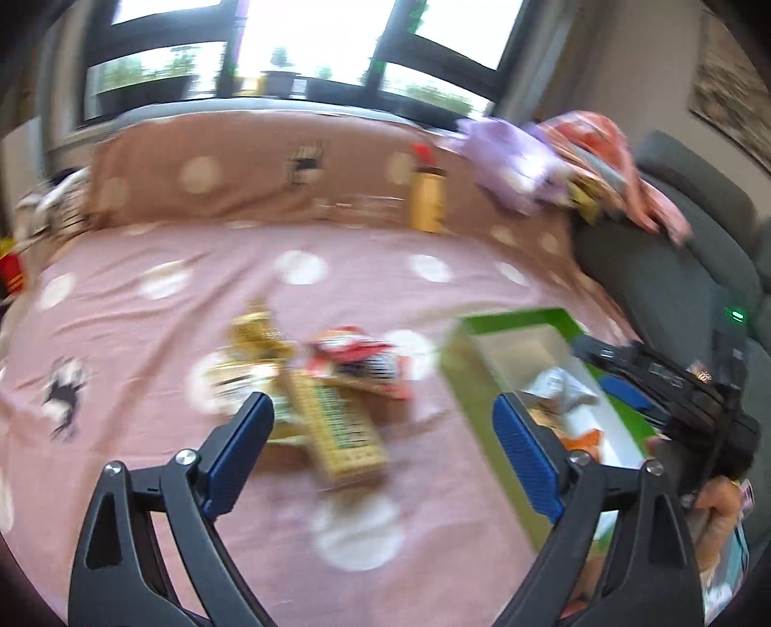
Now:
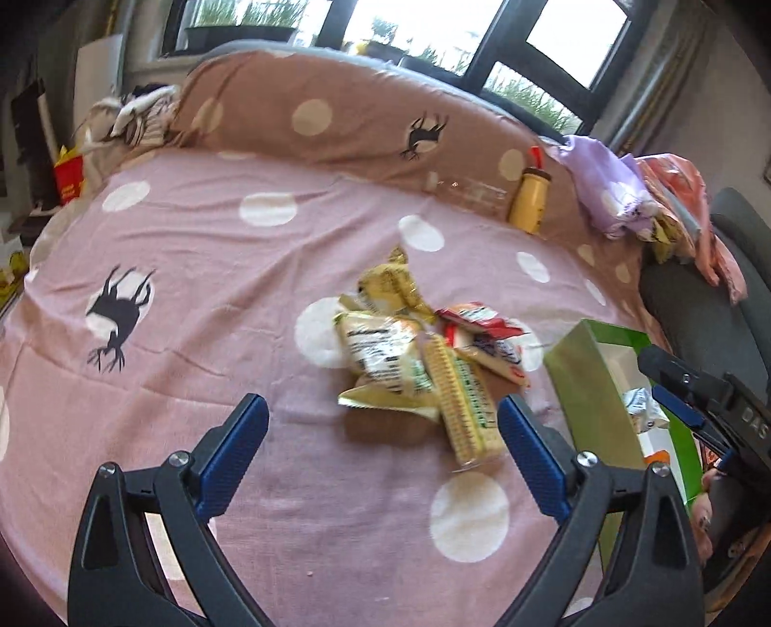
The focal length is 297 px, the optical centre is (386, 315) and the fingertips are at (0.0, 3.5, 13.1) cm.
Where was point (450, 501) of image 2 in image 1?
[332, 516]
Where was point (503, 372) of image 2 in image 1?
[373, 389]
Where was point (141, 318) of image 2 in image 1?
[83, 398]
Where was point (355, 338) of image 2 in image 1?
[224, 387]
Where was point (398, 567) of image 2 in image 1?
[292, 576]
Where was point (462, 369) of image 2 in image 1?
[328, 396]
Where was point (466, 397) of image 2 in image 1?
[328, 423]
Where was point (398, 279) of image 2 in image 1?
[251, 329]
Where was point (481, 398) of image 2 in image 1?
[349, 420]
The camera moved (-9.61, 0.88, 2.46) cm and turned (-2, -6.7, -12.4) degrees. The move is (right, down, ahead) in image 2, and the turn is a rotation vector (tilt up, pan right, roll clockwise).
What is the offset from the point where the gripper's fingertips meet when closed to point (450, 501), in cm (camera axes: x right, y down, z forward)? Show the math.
In image 1: (332, 516)
Lens distortion: too large to triangulate
Depth by eye ≈ 17.6 cm
Right of the camera ≈ 4.5 cm
Down from the camera ≈ 13.1 cm
From the fingertips = (right, down, depth) − fingertips = (4.5, 13.1, 17.6) − (0.0, 3.5, 13.1) = (4.5, 9.6, 4.5) cm
Would closing now pinch that exact spot? no
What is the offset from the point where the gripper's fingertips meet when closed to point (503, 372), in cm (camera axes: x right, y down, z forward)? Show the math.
In image 1: (373, 389)
Lens distortion: too large to triangulate
Depth by eye ≈ 24.2 cm
Right of the camera ≈ 10.3 cm
Down from the camera ≈ 4.9 cm
From the fingertips = (right, down, depth) − fingertips = (10.3, 4.9, 24.2) − (0.0, 3.5, 13.1) = (10.3, 1.4, 11.1) cm
Would closing now pinch that exact spot? no
